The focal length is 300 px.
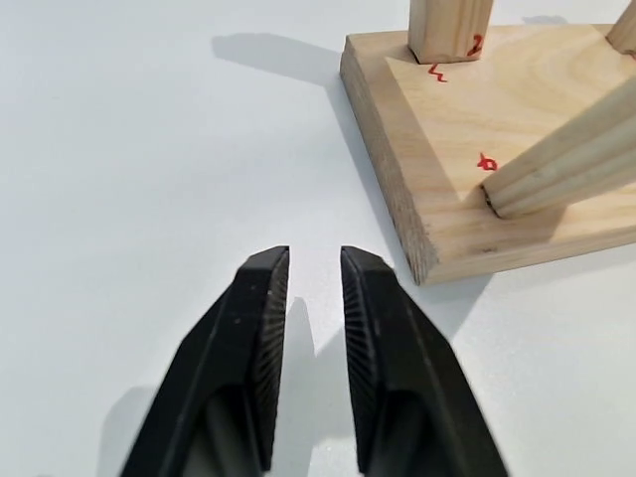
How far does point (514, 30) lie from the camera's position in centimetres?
19.0

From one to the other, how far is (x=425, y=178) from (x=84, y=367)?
16.2cm

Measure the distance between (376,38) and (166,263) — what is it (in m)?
0.173

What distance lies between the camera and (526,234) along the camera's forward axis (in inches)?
4.95

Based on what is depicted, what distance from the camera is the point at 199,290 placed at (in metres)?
0.133

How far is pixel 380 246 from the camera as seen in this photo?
14.6 cm

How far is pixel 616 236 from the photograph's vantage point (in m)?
0.139

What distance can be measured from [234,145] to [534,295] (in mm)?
168

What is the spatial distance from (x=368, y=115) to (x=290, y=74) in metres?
0.066

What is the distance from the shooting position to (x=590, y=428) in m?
0.119

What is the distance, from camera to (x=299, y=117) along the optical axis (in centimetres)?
18.1

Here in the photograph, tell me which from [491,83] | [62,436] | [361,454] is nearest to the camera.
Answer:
[361,454]

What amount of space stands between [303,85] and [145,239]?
0.132 m

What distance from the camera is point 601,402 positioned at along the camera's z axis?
123 millimetres

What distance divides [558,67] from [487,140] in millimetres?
88

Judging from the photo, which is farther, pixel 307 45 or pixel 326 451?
pixel 307 45

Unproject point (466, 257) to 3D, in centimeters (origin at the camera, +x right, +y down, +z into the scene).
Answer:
(6.0, 0.5, 12.1)

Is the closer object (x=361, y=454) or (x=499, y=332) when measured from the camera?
(x=361, y=454)

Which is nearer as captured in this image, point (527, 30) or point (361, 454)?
point (361, 454)

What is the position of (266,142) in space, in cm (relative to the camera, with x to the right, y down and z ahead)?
(-2.8, -5.8, 17.0)

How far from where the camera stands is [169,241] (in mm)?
141

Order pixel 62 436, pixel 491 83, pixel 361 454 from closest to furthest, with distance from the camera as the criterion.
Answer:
pixel 361 454 < pixel 62 436 < pixel 491 83

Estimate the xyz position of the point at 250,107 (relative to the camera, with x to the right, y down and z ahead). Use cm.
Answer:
(-3.9, -8.2, 18.1)
